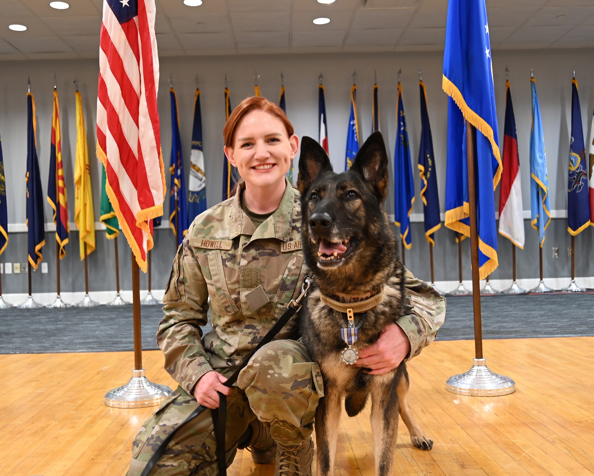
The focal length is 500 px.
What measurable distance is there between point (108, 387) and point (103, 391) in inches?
2.9

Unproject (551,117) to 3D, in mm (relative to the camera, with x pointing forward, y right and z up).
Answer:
(7398, 3791, 1792)

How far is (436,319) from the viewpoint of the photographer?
1.81 meters

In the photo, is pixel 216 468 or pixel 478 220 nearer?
pixel 216 468

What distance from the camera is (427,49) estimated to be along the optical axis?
7.23 m

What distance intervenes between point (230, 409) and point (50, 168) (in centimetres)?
624

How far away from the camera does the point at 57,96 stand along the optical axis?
6844 mm

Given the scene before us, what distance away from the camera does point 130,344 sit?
4.22 m

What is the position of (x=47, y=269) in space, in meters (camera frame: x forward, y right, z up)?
(7.24, -3.63, -0.46)

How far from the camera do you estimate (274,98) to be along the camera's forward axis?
24.4ft

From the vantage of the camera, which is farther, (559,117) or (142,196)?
(559,117)

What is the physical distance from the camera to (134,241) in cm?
284

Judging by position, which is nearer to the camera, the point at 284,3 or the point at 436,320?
the point at 436,320

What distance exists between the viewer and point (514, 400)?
256 cm

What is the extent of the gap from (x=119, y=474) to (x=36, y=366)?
2046mm

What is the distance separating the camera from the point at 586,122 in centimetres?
734

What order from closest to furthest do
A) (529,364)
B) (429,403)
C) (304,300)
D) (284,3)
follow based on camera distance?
1. (304,300)
2. (429,403)
3. (529,364)
4. (284,3)

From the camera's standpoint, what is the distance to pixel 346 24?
626 cm

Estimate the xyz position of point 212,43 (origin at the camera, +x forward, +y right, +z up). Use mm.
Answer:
(6762, -1153, 2640)

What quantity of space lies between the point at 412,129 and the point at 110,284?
4.99 metres

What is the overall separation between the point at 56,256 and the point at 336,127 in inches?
176

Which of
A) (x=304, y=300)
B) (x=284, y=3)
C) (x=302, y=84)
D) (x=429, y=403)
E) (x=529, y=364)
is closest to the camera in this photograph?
(x=304, y=300)

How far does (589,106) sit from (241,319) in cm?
750
